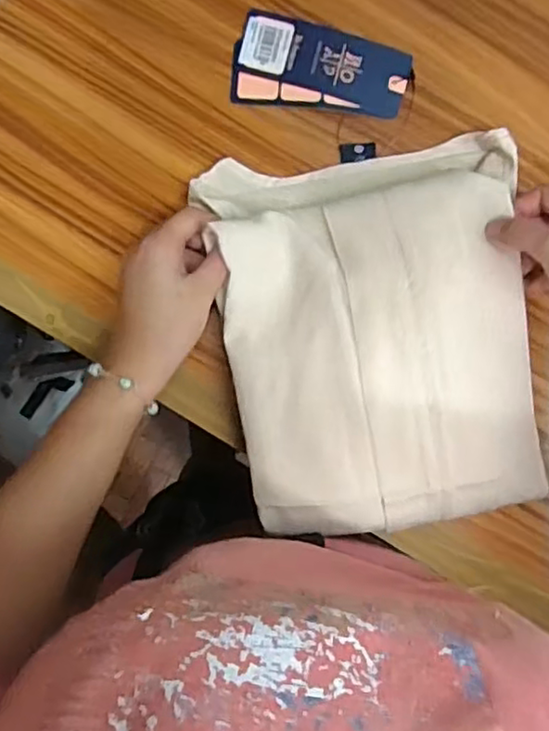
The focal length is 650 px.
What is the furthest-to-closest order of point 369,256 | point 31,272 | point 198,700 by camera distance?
point 31,272, point 369,256, point 198,700

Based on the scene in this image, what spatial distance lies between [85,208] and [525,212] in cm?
30.6

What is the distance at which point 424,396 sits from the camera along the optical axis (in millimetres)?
433

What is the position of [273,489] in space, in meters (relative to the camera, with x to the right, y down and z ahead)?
(-0.001, 0.085, 0.440)

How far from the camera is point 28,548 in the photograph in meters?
0.350

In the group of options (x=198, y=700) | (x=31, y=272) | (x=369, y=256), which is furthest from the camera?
(x=31, y=272)

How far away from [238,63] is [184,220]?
0.426 feet

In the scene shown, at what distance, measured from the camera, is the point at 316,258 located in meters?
0.435

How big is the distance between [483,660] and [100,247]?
373mm

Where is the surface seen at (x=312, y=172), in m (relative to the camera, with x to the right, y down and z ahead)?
(0.027, -0.137, 0.468)

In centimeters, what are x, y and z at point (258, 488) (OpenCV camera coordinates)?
(-1.1, 8.5, 44.4)

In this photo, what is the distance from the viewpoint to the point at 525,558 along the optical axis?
0.478 m

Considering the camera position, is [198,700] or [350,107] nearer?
[198,700]

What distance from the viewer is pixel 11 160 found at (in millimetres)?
478

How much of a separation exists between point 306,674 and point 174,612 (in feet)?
0.179

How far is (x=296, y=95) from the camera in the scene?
46.8 centimetres

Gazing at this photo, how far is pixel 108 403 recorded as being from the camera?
1.277 ft

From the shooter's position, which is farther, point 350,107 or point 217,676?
point 350,107

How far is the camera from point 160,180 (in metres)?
0.474

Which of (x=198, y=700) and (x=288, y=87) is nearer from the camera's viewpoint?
(x=198, y=700)

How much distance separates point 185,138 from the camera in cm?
47.5

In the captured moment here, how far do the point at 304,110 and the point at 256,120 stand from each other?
3.5 cm

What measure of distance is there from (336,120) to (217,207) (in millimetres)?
106
